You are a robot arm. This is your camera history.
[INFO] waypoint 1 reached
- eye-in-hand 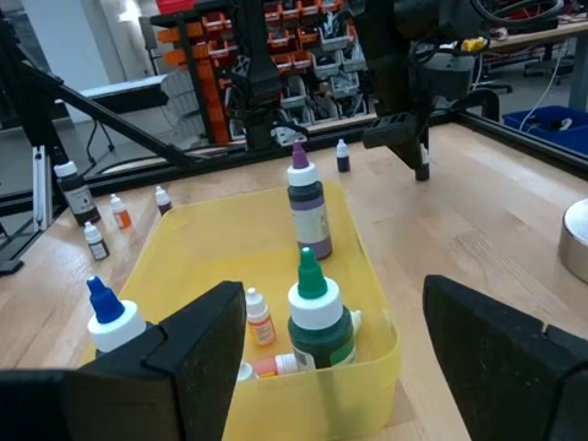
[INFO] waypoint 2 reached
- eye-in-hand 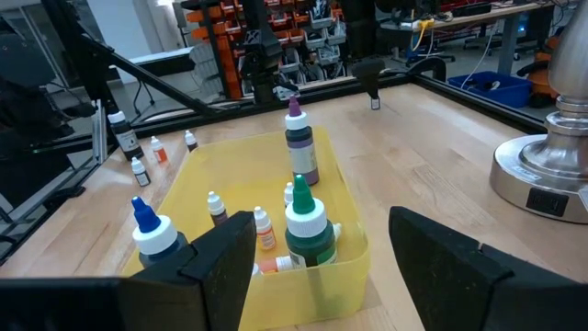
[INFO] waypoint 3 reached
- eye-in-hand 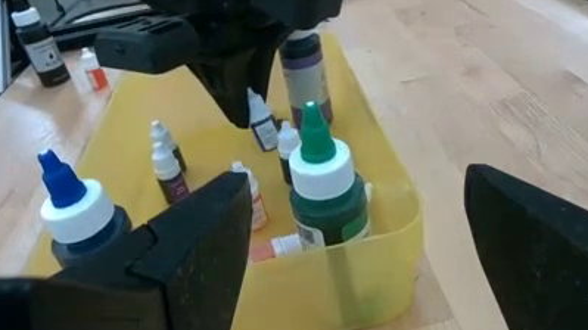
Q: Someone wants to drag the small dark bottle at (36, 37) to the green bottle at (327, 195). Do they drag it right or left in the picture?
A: right
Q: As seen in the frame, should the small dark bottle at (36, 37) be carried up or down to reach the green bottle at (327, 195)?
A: down
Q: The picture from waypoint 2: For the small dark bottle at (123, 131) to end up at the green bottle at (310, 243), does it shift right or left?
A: right
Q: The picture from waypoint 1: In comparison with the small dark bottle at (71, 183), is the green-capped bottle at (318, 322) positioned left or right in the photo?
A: right
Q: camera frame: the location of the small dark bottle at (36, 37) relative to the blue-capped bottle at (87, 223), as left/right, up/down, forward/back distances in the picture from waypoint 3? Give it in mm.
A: left by 225 millimeters, up by 128 millimeters, forward by 346 millimeters
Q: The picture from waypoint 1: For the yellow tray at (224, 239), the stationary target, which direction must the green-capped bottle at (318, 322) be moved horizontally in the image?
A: left
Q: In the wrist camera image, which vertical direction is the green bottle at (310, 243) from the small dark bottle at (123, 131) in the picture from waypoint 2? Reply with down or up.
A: down
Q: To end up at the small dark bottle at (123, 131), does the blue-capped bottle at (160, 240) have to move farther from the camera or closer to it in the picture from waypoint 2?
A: farther
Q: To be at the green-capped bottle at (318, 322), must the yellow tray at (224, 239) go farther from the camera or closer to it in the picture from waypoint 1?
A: closer
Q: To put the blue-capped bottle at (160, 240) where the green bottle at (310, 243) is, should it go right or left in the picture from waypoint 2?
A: right
